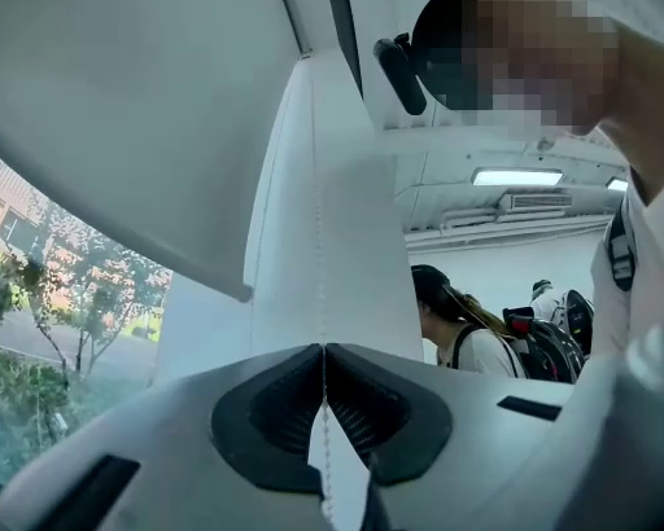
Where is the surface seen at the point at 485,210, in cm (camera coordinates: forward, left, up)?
(231.8, -216.7, 73.1)

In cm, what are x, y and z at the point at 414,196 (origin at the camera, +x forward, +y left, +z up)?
(220.3, -100.7, 82.6)

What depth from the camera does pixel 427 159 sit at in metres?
1.702

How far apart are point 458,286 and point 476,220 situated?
3.068 ft

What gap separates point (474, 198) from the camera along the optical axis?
86.70 inches

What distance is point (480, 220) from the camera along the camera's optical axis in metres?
2.307

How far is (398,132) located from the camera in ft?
4.608

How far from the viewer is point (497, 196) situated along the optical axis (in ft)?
7.035

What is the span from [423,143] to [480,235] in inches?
62.66

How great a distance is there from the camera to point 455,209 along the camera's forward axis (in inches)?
94.95

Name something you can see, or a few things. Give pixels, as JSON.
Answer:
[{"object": "ceiling lamp", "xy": [515, 176]}]

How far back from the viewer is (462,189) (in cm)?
206.7

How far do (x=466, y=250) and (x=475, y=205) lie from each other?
2.218 feet

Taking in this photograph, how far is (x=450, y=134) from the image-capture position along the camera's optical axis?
134.5cm
